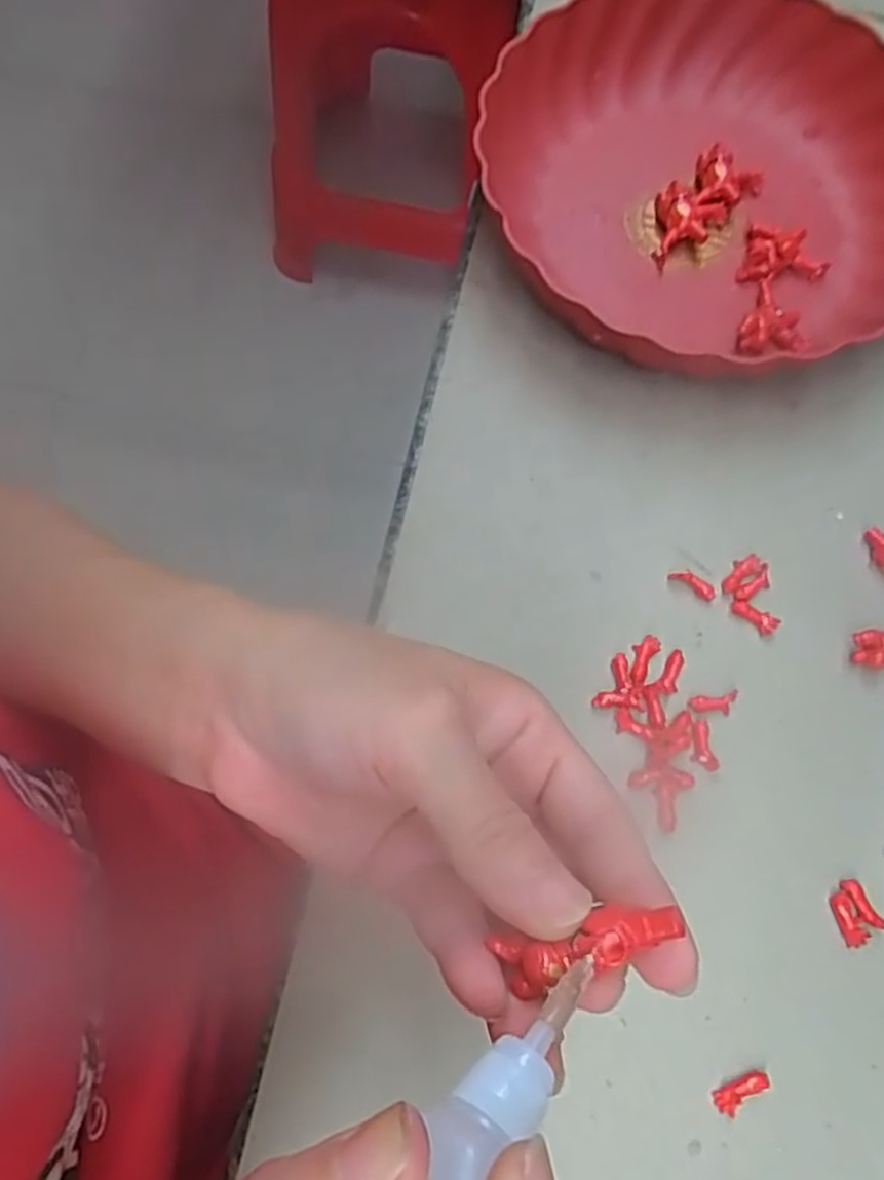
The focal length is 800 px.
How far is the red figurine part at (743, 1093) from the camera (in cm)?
32.3
